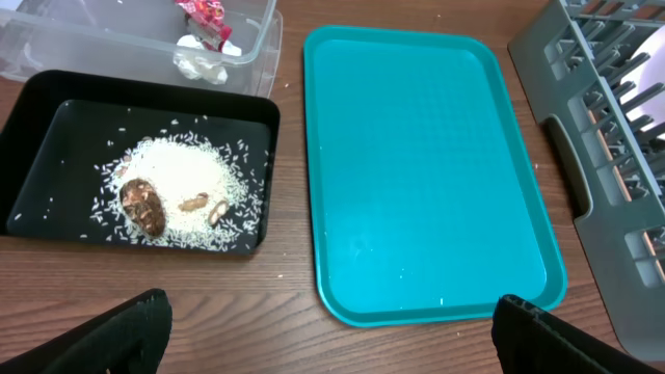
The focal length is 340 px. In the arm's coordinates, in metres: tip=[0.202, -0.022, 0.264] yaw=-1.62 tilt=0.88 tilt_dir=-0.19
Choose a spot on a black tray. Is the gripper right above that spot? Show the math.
Black tray: at (70, 112)
Spot straight below the gripper: (283, 327)
Gap right in the image ≈ -0.262 m
Gap up in the image ≈ 0.225 m
Image right, in the arm's axes = (cos(yaw), sin(yaw)) = (cos(-1.62), sin(-1.62)) = (-0.049, -0.999)
Image up, in the arm's axes = (-sin(yaw), cos(yaw)) = (0.999, -0.049)
Move = gap right * image right + gap up * image up = -0.262 * (-0.049, -0.999) + 0.225 * (0.999, -0.049) = (0.238, 0.251) m
Target = tip + move = (0.202, -0.022) + (0.238, 0.251) = (0.440, 0.229) m
Distance to move = sqrt(0.238^2 + 0.251^2) = 0.346 m
Lined up (within 0.02 m)? 0.346 >= 0.02, so no
